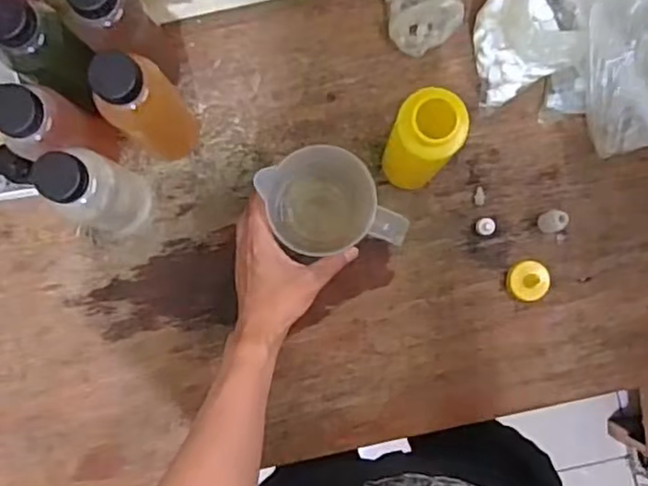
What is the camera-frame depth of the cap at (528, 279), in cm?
69.3
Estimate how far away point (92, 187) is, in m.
0.578
